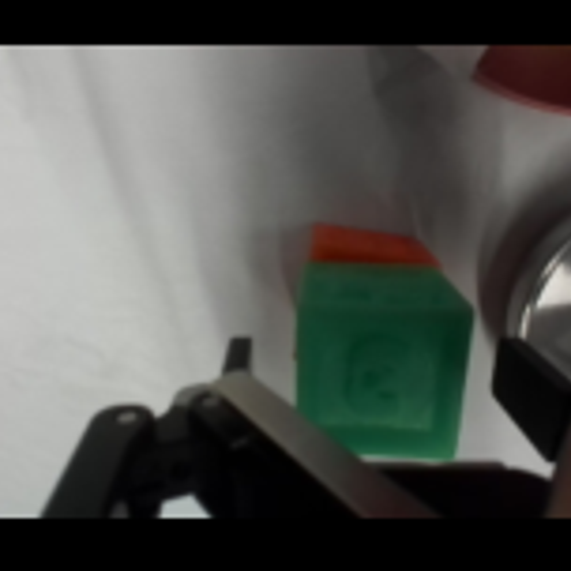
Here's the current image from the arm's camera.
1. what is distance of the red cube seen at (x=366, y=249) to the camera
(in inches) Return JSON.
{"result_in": 8.3}
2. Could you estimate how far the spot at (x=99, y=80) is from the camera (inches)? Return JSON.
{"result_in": 8.9}
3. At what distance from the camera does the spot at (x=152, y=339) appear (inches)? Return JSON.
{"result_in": 10.4}
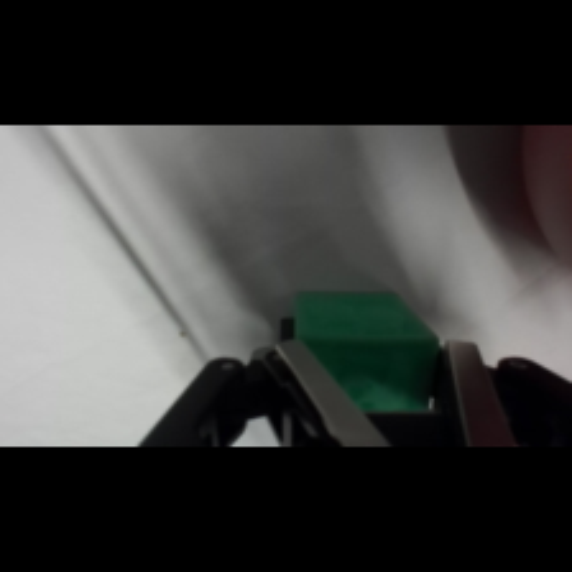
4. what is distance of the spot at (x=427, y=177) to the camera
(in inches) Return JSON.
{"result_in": 5.7}
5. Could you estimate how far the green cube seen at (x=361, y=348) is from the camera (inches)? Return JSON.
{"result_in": 4.6}
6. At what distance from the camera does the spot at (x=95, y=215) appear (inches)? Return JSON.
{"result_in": 6.3}
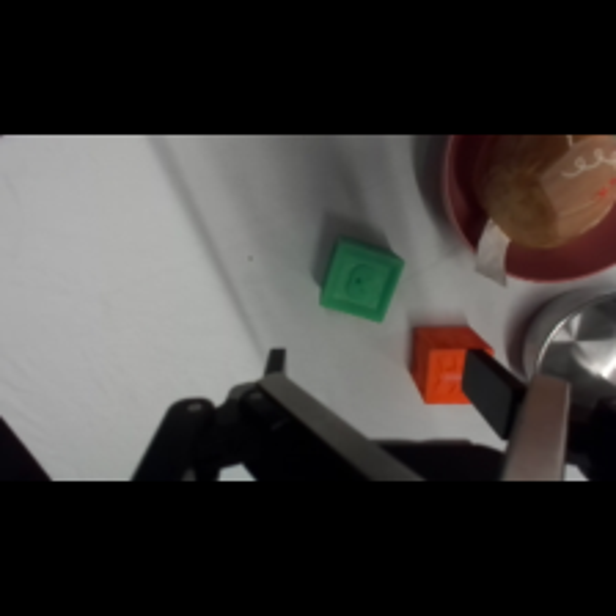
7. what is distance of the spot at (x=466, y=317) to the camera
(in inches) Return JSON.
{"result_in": 13.1}
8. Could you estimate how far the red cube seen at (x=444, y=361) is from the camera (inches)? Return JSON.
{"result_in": 11.5}
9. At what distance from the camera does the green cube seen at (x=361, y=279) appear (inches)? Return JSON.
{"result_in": 10.9}
